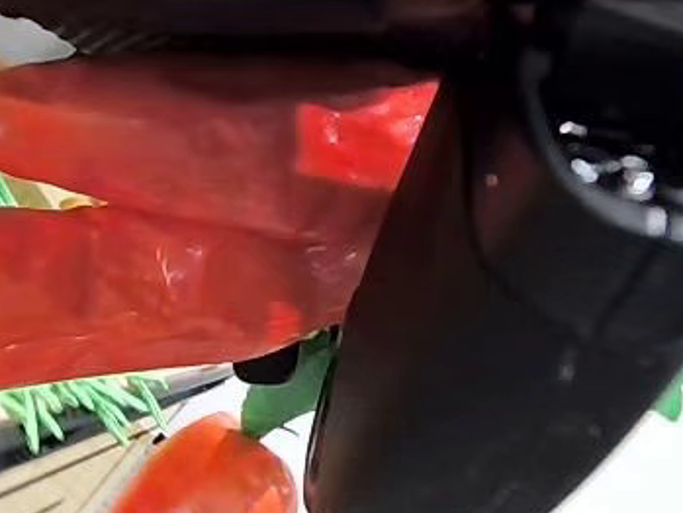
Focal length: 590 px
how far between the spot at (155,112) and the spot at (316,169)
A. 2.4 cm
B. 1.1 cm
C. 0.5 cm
A
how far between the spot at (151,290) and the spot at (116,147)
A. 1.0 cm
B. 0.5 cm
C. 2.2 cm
C
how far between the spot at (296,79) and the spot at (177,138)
1.9 cm.
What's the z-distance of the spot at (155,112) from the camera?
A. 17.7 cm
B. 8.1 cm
B
